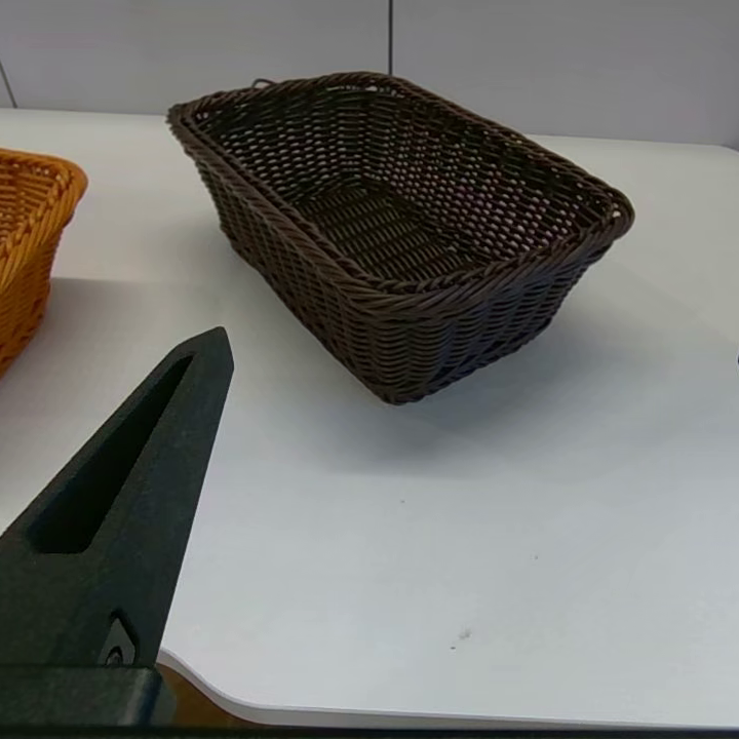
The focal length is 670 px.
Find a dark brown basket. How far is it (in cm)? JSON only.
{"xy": [420, 229], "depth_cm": 52.0}
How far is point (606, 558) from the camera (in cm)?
32.2
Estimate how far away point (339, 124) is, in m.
0.540
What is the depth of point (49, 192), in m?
0.433
